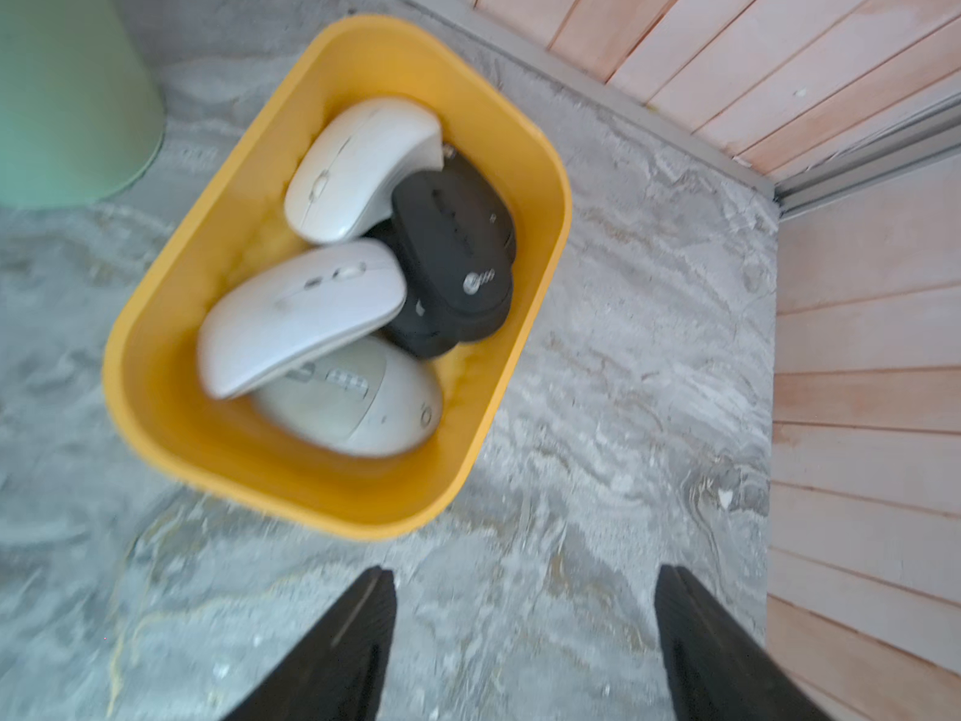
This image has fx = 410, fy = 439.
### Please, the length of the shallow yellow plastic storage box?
That's around 24.8 cm.

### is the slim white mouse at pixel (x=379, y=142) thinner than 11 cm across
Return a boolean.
true

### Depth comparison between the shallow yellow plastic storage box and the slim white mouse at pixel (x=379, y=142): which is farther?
The farther one is the slim white mouse.

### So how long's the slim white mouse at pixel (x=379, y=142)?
Around 10.5 cm long.

